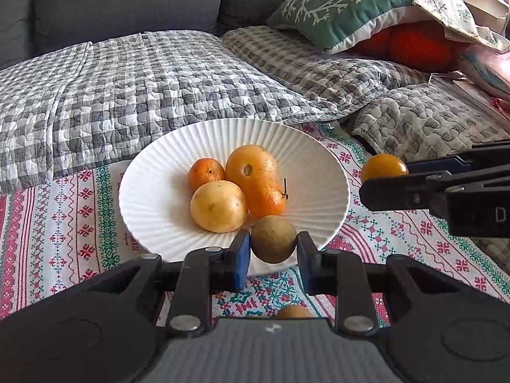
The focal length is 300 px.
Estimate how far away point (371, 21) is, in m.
0.47
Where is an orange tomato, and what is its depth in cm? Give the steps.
Pixel: (205, 169)
Edges: (188, 178), (221, 165)
Size in the image = √((221 - 188)² + (178 - 165)²) = 35 px
Real size ≈ 3.5 cm
Distance = focal length × real size / size in the image = 300 × 3.5 / 35 = 30.0 cm
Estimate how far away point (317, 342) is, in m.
0.06
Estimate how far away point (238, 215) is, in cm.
24.5
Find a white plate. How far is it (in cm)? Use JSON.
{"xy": [155, 194], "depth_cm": 26.3}
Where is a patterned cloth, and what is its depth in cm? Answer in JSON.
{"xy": [32, 242], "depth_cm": 21.8}
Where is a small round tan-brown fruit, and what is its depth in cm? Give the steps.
Pixel: (273, 235)
Edges: (271, 263), (275, 215)
Size in the image = √((275 - 271)² + (263 - 215)²) = 48 px
Real size ≈ 2.5 cm
Distance = focal length × real size / size in the image = 300 × 2.5 / 48 = 15.6 cm
